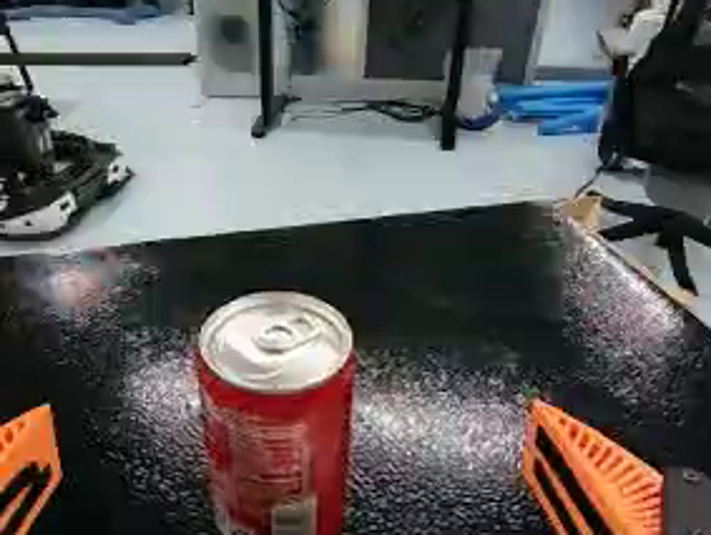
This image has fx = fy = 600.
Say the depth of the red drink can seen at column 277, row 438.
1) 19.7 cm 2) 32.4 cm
1) 19.7 cm
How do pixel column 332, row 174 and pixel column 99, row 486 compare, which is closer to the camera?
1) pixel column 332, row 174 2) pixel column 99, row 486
2) pixel column 99, row 486
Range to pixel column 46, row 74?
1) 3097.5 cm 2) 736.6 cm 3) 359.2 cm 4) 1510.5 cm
3) 359.2 cm
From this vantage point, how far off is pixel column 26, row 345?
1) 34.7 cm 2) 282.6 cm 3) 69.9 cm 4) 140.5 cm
1) 34.7 cm
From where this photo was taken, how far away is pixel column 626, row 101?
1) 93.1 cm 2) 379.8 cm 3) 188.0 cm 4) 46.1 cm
3) 188.0 cm
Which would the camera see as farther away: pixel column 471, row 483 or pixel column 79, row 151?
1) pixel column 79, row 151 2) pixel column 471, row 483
1) pixel column 79, row 151
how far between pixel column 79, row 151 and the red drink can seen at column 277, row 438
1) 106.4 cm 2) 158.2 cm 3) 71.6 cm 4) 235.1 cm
4) 235.1 cm
